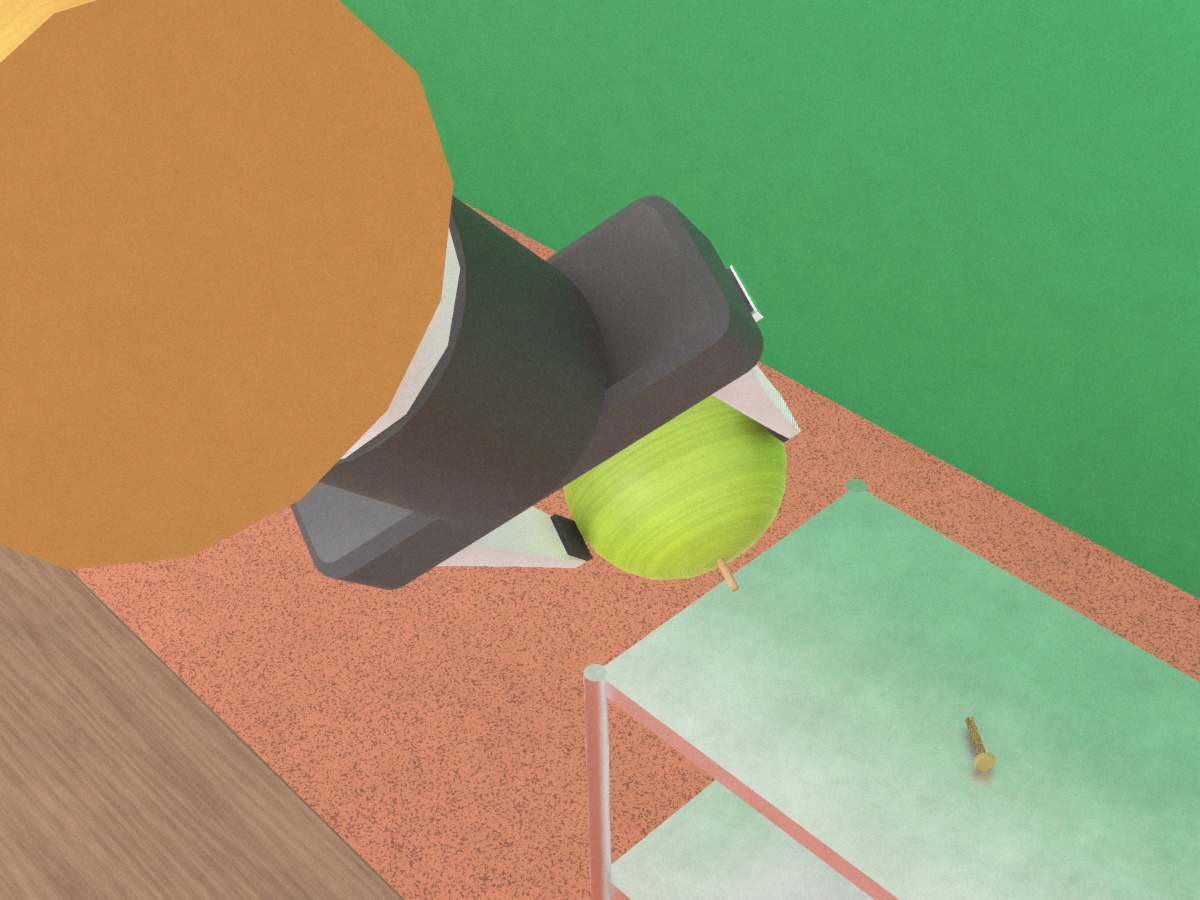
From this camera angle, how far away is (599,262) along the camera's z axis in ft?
1.154

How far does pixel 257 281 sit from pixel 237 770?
0.715 metres

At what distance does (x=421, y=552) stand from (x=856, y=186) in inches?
83.27

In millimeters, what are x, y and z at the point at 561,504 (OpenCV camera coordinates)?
(-60, 85, 2459)

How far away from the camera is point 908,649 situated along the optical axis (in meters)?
1.181

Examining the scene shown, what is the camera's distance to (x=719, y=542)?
45.7 cm

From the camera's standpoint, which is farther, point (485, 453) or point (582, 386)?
point (582, 386)

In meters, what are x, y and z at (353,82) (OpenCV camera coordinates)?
(-0.032, -0.047, 0.204)

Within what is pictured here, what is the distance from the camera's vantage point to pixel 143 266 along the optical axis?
0.195m

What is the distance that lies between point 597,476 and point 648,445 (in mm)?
18

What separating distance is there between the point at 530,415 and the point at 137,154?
137mm

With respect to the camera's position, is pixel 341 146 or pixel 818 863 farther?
pixel 818 863

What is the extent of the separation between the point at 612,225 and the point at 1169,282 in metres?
1.880

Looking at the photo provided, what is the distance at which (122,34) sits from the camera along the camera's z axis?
7.05 inches

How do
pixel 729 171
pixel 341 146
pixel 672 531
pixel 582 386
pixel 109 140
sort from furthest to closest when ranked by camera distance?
pixel 729 171 → pixel 672 531 → pixel 582 386 → pixel 341 146 → pixel 109 140

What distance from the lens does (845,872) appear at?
104.0 cm

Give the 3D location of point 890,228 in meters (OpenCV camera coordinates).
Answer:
(0.438, -0.334, 2.388)

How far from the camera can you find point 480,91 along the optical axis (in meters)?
2.995

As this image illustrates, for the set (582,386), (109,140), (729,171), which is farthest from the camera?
(729,171)

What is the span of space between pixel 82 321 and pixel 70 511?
2.7 cm

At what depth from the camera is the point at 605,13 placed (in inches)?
103.92

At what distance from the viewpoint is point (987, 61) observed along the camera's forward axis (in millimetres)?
2125
